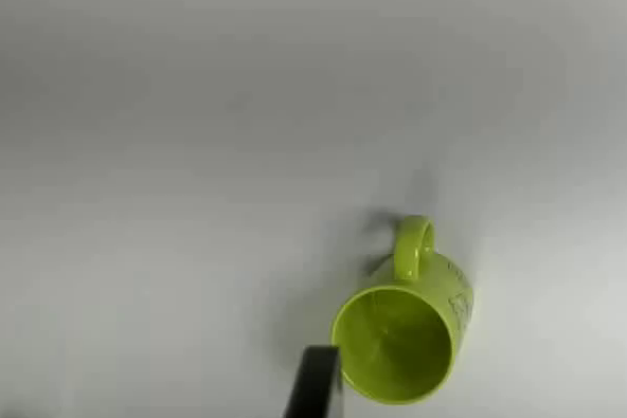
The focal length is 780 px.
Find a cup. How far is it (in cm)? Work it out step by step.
Position in the image: (394, 343)
Endpoints: (371, 399), (434, 240)
Span in the image = sqrt((434 - 371)**2 + (399 - 240)**2) = 171 px
Real span ~ 12.7 cm
Depth = focal length * real span / span in the image = 780 * 12.7 / 171 = 57.9 cm
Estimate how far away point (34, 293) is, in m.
0.68
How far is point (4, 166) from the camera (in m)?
0.65
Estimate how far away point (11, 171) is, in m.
0.65
